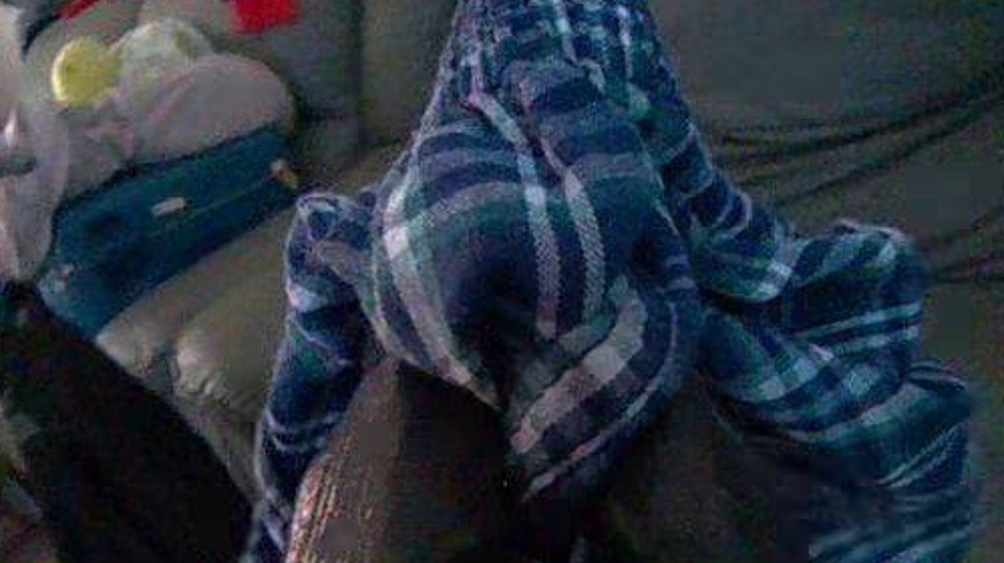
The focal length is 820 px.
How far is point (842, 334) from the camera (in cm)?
10.4
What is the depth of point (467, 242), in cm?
6.3
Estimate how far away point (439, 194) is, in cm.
6.6
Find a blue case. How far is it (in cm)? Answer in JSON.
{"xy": [125, 236], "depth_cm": 107.7}
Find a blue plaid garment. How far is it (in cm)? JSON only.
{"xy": [556, 252], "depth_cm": 6.2}
